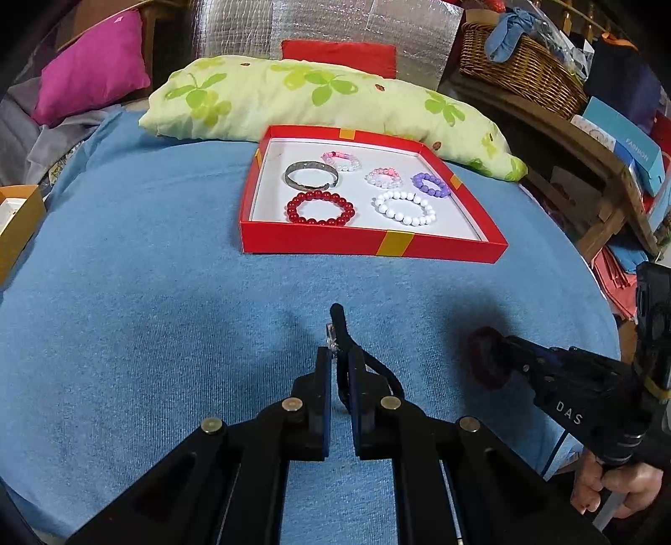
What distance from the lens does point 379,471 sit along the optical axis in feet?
0.396

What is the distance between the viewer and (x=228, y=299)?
0.564 ft

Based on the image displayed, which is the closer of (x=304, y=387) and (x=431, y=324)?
(x=304, y=387)

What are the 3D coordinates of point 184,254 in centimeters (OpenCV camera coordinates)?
(-12.7, -2.8, 18.9)

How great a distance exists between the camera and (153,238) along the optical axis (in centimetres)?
19.4

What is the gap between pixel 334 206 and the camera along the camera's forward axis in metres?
0.250

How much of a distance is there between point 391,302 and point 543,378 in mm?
126

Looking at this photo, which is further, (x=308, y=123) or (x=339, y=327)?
(x=308, y=123)

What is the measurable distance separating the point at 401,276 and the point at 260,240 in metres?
0.118

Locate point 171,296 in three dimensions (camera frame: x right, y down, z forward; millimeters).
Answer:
(-121, 6, 164)

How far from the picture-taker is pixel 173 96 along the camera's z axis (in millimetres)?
271

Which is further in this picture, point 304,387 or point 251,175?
point 251,175

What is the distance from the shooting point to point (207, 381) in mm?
134

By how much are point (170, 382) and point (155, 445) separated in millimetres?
43

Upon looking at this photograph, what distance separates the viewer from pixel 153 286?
164 millimetres

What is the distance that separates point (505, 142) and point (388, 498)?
2.569ft

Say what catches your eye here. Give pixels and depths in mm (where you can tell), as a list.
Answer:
- red tray (440, 245): 217 mm
- black cord bracelet (341, 325)
- dark red bracelet (482, 356)
- orange box (21, 218)
- pink cushion (92, 71)
- silver bangle (311, 175)

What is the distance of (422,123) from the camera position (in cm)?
35.9
